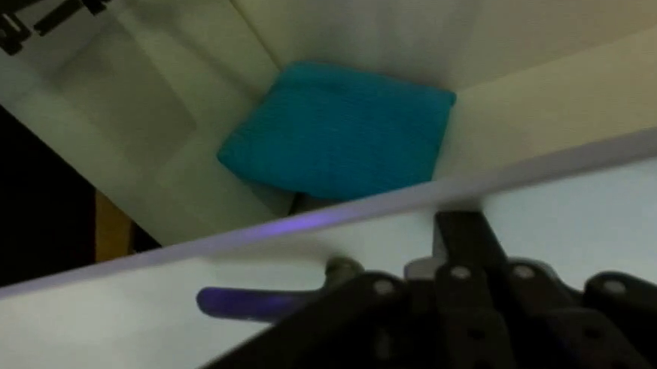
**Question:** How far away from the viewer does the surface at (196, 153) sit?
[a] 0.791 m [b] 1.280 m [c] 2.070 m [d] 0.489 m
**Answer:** [b]

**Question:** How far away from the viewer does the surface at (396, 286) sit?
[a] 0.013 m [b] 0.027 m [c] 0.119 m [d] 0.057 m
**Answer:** [c]

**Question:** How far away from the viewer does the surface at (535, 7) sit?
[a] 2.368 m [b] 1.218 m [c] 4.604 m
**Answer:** [b]

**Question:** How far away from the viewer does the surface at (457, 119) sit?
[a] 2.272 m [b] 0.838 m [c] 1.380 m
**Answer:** [c]

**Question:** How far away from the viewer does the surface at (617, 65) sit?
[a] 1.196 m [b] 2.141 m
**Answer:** [a]

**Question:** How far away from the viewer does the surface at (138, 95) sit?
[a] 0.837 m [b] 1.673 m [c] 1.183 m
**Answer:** [c]

